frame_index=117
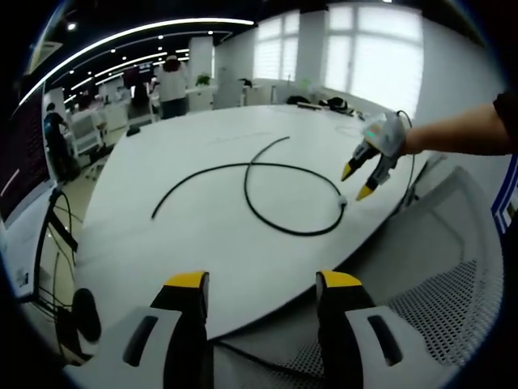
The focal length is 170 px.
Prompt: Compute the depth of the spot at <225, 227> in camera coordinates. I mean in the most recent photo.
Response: Close to 31.3 cm.

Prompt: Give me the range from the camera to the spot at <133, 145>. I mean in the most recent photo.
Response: Around 62.7 cm.

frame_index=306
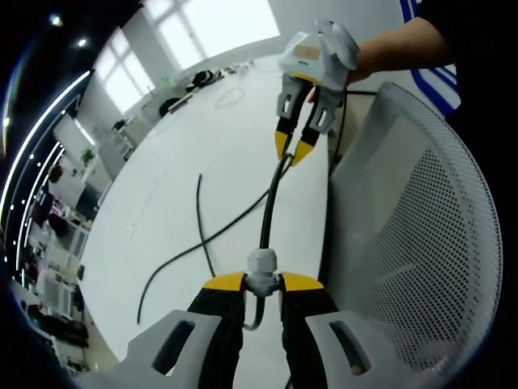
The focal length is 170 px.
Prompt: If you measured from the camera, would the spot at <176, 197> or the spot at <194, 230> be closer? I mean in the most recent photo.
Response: The spot at <194, 230> is in front.

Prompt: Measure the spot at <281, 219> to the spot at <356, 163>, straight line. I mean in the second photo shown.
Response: They're about 17.5 cm apart.

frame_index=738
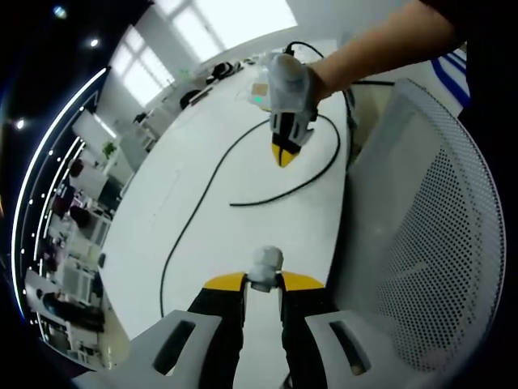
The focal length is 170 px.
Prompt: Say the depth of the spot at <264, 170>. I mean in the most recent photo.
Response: Close to 42.9 cm.

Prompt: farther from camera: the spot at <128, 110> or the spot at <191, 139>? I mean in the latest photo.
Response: That's the spot at <128, 110>.

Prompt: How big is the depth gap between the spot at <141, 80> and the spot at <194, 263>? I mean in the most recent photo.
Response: The spot at <141, 80> is 194.9 cm farther back.

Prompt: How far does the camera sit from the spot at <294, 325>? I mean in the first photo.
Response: Roughly 18.4 cm.

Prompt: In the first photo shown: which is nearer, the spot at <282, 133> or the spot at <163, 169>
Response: The spot at <163, 169> is the nearer one.

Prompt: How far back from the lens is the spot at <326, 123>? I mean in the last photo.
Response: That's 43.1 cm.

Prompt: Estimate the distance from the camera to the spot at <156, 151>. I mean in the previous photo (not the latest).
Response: The spot at <156, 151> sits about 73.8 cm away.

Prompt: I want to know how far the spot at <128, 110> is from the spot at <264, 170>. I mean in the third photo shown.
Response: 505.2 cm

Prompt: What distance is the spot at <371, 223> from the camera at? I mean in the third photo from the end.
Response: 33.2 cm.

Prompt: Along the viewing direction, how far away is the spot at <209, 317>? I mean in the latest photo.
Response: Approximately 5.3 cm.

